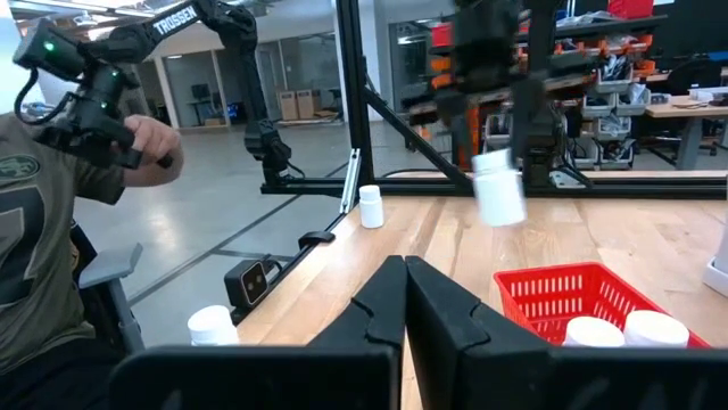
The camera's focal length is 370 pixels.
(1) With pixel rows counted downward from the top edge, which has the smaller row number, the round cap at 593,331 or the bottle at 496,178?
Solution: the bottle
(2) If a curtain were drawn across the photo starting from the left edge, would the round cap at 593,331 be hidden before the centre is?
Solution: no
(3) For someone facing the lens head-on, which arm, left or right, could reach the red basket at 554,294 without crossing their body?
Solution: left
